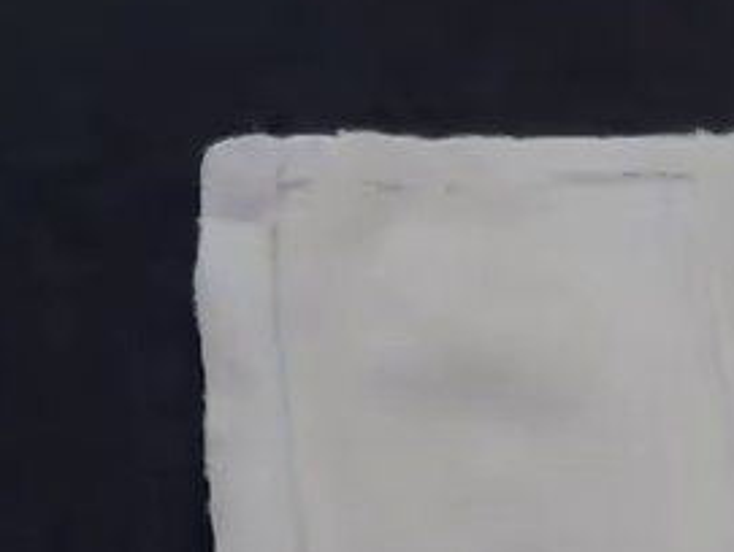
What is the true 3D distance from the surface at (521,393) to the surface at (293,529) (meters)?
Roughly 0.042 m
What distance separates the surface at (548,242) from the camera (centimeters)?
Roughly 25.1 cm
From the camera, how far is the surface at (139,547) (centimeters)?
Roughly 21.2 cm
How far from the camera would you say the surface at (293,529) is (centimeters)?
Roughly 21.4 cm
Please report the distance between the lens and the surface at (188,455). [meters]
Roughly 0.222 m
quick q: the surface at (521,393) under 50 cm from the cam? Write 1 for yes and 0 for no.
1
